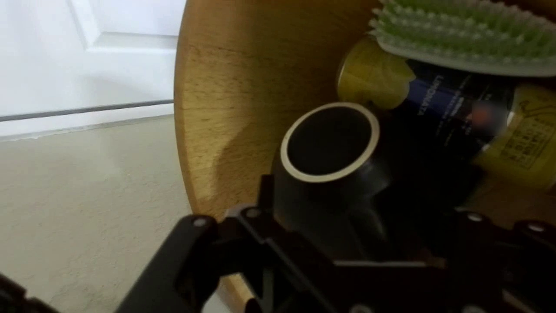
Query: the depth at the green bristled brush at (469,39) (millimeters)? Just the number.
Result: 171
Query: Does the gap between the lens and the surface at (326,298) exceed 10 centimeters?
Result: Nope
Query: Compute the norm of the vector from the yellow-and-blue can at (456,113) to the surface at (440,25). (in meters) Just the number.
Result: 0.05
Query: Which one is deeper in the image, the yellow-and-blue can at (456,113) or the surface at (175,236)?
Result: yellow-and-blue can at (456,113)
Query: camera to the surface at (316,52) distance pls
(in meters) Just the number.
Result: 0.24
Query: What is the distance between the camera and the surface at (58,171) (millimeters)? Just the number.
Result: 404
